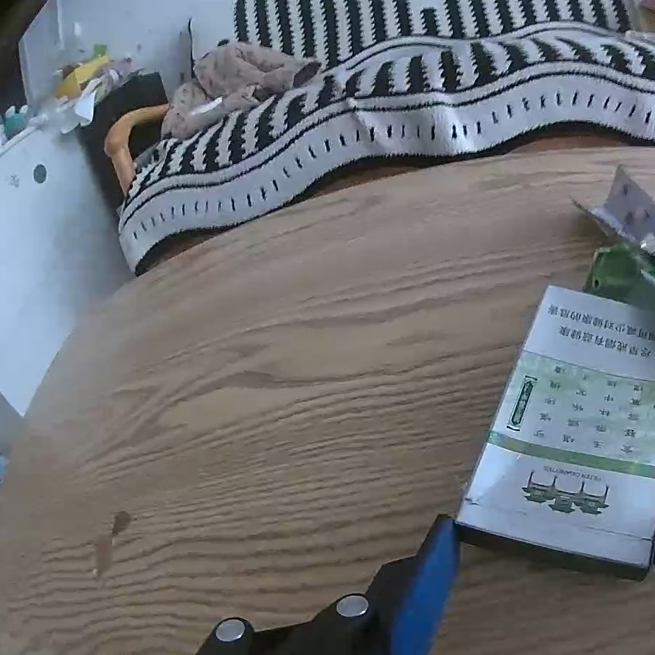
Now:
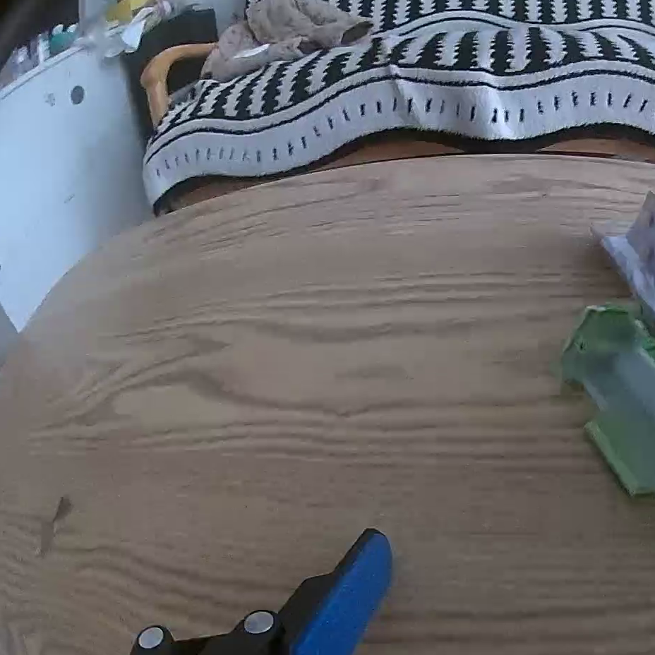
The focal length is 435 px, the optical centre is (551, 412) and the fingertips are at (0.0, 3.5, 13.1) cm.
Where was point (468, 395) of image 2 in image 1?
[505, 340]
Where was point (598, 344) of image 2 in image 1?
[610, 280]
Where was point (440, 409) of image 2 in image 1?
[484, 353]
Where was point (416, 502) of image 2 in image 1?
[478, 425]
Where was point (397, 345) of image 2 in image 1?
[434, 315]
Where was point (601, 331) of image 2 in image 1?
[609, 270]
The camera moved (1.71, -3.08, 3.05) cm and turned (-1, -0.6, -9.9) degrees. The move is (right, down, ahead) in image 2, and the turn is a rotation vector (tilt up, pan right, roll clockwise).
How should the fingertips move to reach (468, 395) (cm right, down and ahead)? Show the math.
In image 1: (505, 340)
Lens distortion: small
Corrected for the turn = (505, 340) rotated by (1, 0.6, 9.9) degrees = (523, 326)
Parallax in y = 326 − 395 = -69 px
Pixels from centre = 326 − 412 = -86 px
Depth = (focal length × move down − pixels from centre × move ahead) ÷ parallax = (435 × (-3.08) − (-86) × 3.05) ÷ (-69) = (-1339.8 − (-262.3)) ÷ (-69) = -1077.5 ÷ (-69) = 15.6 cm
Right of the camera = (x − centre x) × depth ÷ focal length = (468 − 551) × 15.6 ÷ 435 = -3.0 cm
Down from the camera = (y − centre y) × depth ÷ focal length = (395 − 412) × 15.6 ÷ 435 = -0.6 cm
From the fingertips = (right, down, depth) − fingertips = (-3.0, -0.6, 15.6) − (0.0, 3.5, 13.1) = (-3.0, -4.1, 2.5) cm
Between the fingers? no
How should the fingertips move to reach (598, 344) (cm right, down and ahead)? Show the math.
In image 1: (610, 280)
Lens distortion: too large to triangulate
Depth by eye ≈ 14.3 cm
Right of the camera = (x − centre x) × depth ÷ focal length = (598 − 551) × 14.3 ÷ 435 = 1.5 cm
Down from the camera = (y − centre y) × depth ÷ focal length = (344 − 412) × 14.3 ÷ 435 = -2.2 cm
From the fingertips = (right, down, depth) − fingertips = (1.5, -2.2, 14.3) − (0.0, 3.5, 13.1) = (1.5, -5.7, 1.2) cm
Between the fingers? no
